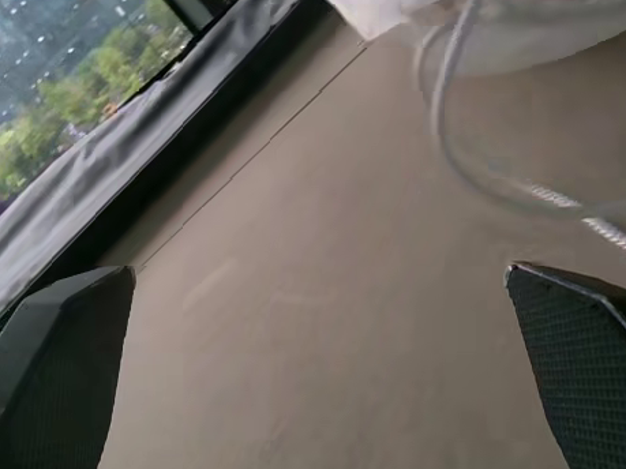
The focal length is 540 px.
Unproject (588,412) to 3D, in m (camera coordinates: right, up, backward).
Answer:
(0.039, -0.025, -0.079)

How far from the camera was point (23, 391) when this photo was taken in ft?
0.192

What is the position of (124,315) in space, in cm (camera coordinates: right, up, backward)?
(-3.3, -1.4, -9.3)

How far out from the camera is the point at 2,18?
48.70 inches

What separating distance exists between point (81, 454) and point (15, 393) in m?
0.017

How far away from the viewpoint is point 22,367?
0.199 feet

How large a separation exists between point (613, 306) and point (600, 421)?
0.016 m

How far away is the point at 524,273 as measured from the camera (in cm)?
9.9

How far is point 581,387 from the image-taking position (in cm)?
8.1

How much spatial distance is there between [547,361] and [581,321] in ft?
0.040

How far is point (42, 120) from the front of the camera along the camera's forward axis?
1.345m

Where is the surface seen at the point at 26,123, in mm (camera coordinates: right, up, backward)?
(-730, 285, -1325)

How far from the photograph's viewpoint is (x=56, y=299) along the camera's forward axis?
0.073 meters

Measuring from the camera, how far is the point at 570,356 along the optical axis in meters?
0.084

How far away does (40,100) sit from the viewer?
4.363ft
